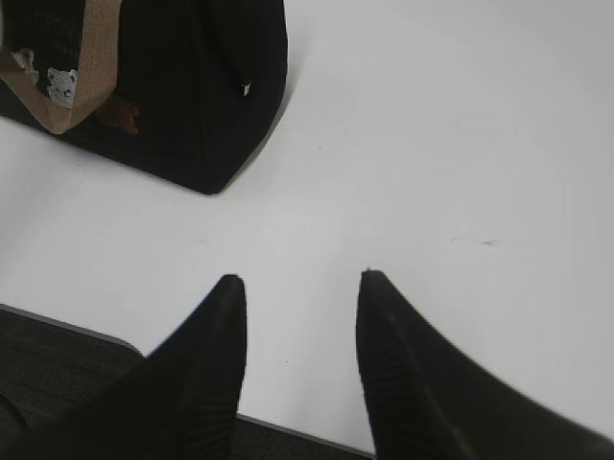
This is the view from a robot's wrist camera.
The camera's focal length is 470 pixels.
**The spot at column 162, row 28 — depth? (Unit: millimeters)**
It's roughly 310 millimeters from the lens.

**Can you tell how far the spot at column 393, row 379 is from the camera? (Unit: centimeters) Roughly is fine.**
It's about 9 centimeters away.

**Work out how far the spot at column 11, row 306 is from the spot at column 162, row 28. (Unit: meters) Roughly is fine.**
It comes to 0.22 meters.

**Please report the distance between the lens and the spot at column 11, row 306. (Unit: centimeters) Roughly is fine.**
It's roughly 34 centimeters from the lens.

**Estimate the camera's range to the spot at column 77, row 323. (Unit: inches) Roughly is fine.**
That's 13 inches.

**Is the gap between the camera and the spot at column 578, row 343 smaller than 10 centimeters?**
No

